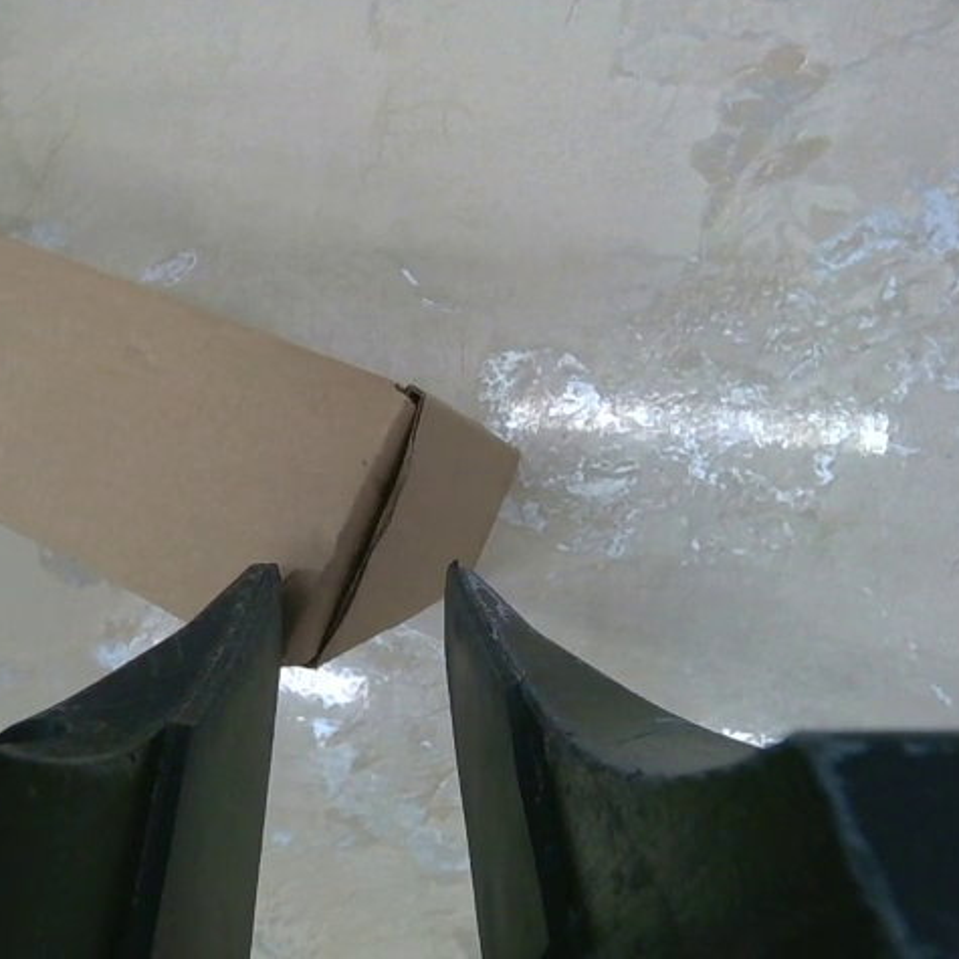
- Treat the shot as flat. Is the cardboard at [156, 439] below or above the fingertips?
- Above.
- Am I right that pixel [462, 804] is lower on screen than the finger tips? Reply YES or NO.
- YES.
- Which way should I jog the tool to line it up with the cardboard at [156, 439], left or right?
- Left.
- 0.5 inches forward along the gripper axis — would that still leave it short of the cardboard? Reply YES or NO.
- YES.
